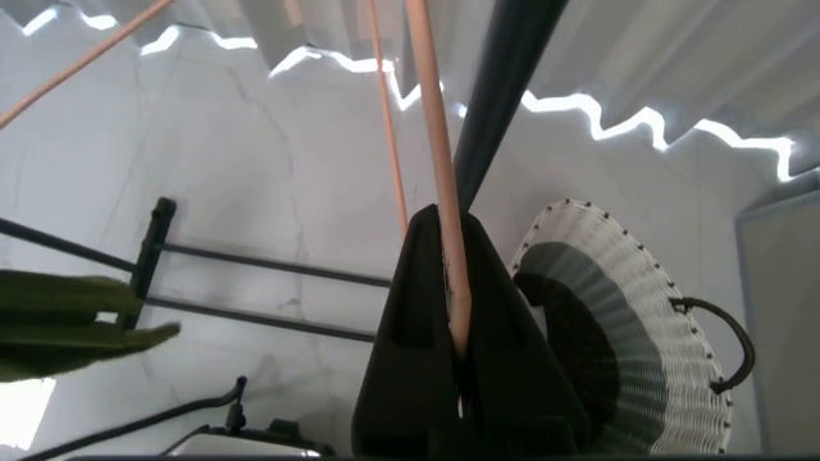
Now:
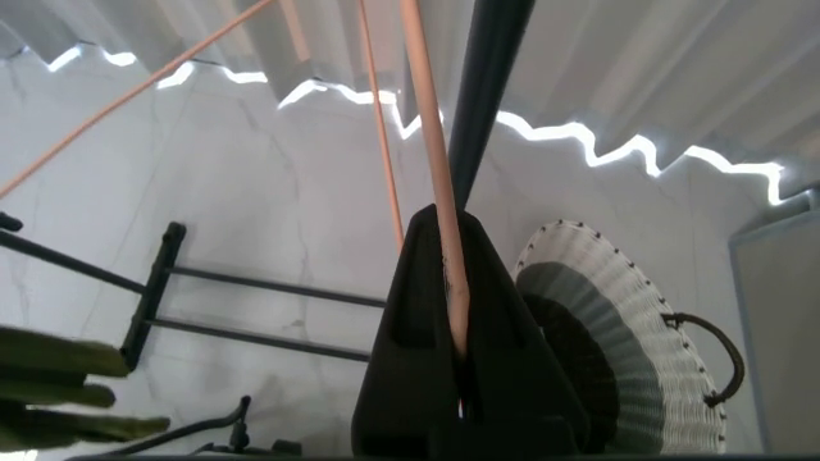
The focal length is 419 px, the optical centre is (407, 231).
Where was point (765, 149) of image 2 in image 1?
[777, 123]
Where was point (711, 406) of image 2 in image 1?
[717, 392]
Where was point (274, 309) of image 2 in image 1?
[269, 287]
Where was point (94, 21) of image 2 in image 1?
out of view
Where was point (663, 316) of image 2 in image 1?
[671, 301]
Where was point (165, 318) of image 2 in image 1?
[157, 296]
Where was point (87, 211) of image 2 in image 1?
[72, 186]
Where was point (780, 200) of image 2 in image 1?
[790, 176]
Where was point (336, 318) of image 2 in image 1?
[333, 296]
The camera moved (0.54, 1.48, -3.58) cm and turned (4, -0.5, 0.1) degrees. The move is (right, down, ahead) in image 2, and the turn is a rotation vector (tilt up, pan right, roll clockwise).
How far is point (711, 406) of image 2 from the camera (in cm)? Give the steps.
Same point in image 1: (717, 392)
Lens distortion: small
Without the rotation = (717, 392) rotated by (-4, 0.5, -0.1) degrees = (733, 427)
Parallax in x = 733 - 711 = 22 px
Pixels from centre = 733 - 407 = 326 px
Depth = (focal length * move right - pixels from centre * move ahead) / parallax = (419 * 0.54 - 326 * (-3.58)) / 22 = (226.26 - (-1167.08)) / 22 = 1393.34 / 22 = 63.3 cm
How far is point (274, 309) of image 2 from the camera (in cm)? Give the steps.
Same point in image 1: (269, 287)
Lens distortion: small
Without the rotation = (269, 287) rotated by (-4, 0.5, -0.1) degrees = (272, 317)
Parallax in y = 317 - 309 = 8 px, too small to triangulate
Depth ~ 111.2 cm
